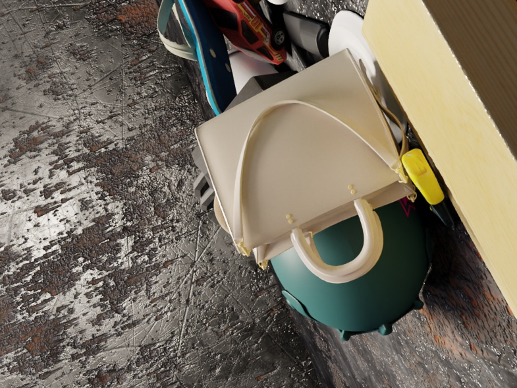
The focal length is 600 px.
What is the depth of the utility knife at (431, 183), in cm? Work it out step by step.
Edges: (407, 151), (452, 227)
Physical size across the line of sight ≈ 7.9 cm
Size in the image = sqrt((452 - 407)^2 + (227 - 151)^2) = 88 px
Depth = focal length * physical size / size in the image = 600 * 7.9 / 88 = 53.9 cm
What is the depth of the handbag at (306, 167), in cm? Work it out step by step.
Edges: (266, 90), (364, 275)
Physical size across the line of sight ≈ 19.7 cm
Size in the image = sqrt((364 - 266)^2 + (275 - 90)^2) = 209 px
Depth = focal length * physical size / size in the image = 600 * 19.7 / 209 = 56.6 cm
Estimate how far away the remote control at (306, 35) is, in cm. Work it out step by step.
Edges: (283, 17), (327, 44)
Physical size across the line of sight ≈ 6.8 cm
Size in the image = sqrt((327 - 283)^2 + (44 - 17)^2) = 52 px
Depth = focal length * physical size / size in the image = 600 * 6.8 / 52 = 78.5 cm
